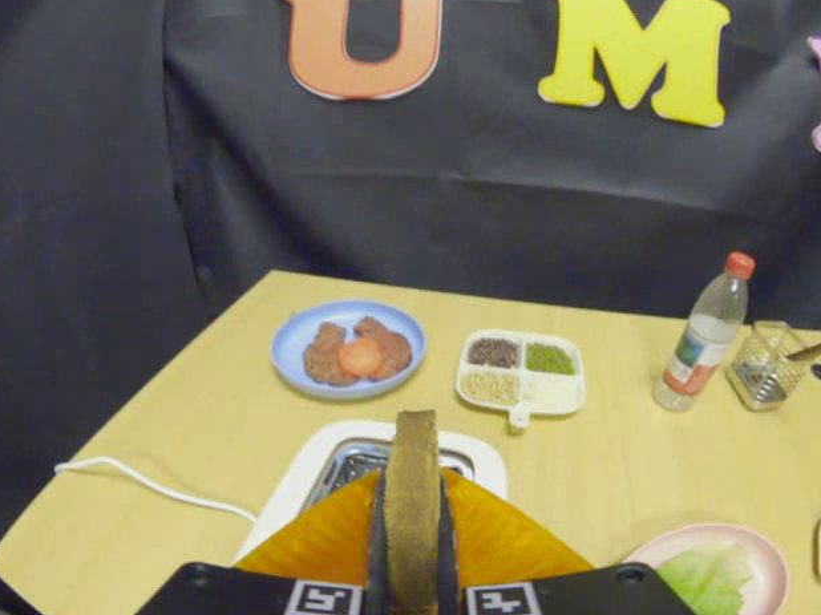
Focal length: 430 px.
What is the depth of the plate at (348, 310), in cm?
57.0
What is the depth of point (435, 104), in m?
0.682
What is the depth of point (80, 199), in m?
0.529
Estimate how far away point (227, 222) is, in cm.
78.9
